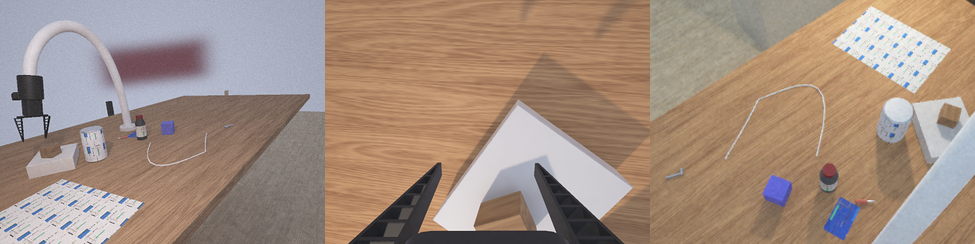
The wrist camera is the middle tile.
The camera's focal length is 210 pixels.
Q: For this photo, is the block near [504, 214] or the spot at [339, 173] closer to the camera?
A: the block near [504, 214]
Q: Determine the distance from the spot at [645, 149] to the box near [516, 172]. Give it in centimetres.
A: roughly 14.2 cm
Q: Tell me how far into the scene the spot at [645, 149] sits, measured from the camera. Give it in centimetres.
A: roughly 21.3 cm
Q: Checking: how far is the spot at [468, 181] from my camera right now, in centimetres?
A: roughly 21.0 cm
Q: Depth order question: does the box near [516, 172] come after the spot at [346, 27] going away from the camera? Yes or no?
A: no
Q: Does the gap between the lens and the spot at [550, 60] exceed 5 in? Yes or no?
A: yes
